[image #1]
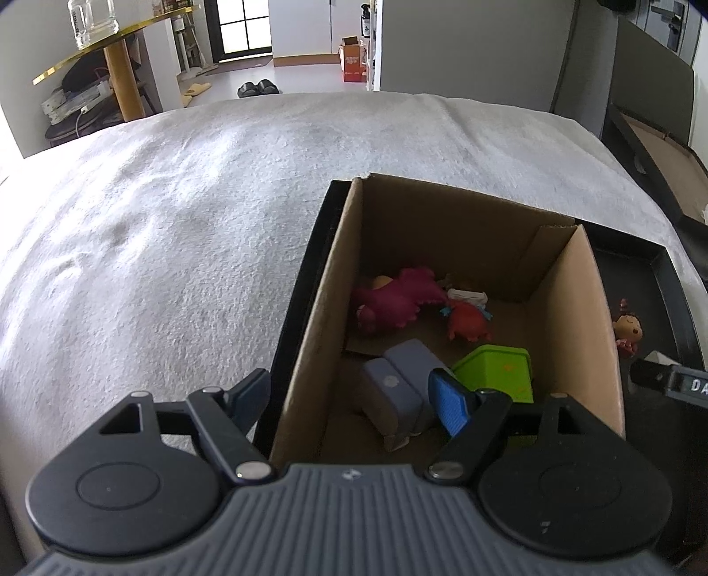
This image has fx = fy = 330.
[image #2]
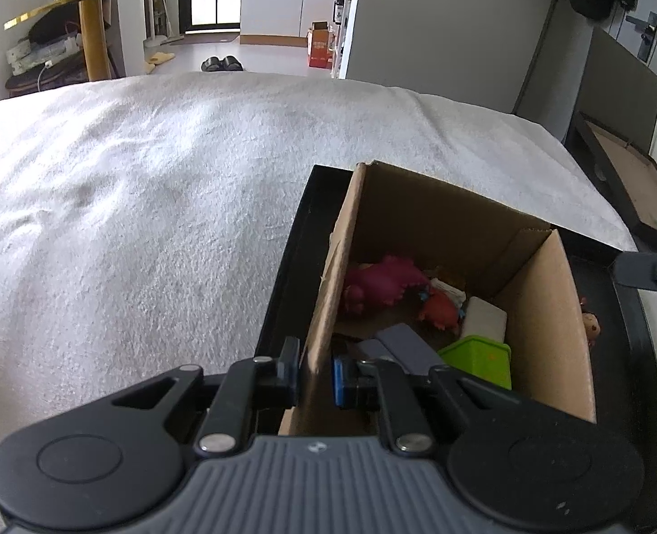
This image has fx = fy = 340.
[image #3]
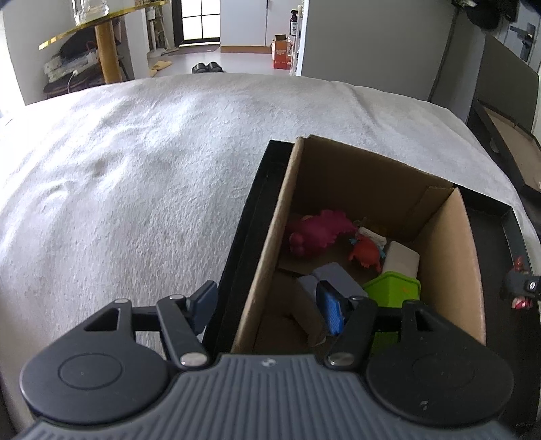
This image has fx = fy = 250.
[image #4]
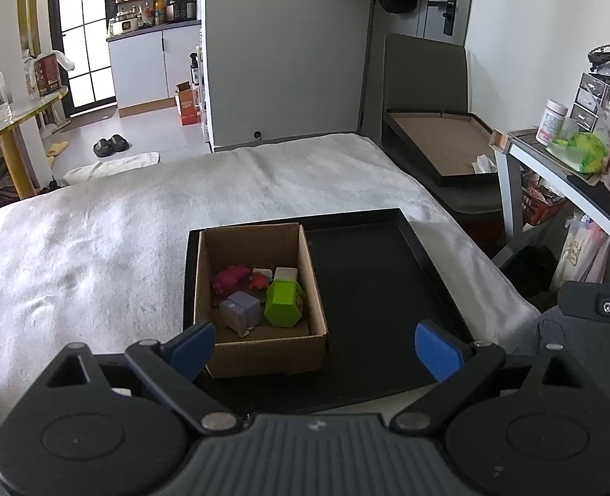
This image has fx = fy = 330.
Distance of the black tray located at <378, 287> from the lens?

54.7 cm

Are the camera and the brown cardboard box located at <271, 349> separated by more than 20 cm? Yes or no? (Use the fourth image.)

yes

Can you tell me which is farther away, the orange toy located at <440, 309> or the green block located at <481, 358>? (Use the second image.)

the orange toy

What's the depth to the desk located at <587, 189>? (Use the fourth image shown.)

39.6 cm

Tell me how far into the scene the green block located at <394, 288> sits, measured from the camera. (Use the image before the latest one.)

17.0 cm

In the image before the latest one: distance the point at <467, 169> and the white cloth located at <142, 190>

57.6 cm

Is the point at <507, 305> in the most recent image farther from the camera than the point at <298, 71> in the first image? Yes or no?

no

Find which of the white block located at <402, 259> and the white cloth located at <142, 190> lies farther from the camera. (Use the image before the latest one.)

the white cloth

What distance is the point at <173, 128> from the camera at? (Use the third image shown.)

40.7 cm

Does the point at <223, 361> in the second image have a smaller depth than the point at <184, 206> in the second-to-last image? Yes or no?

yes

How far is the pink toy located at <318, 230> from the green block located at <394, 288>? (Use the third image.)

8.1 cm

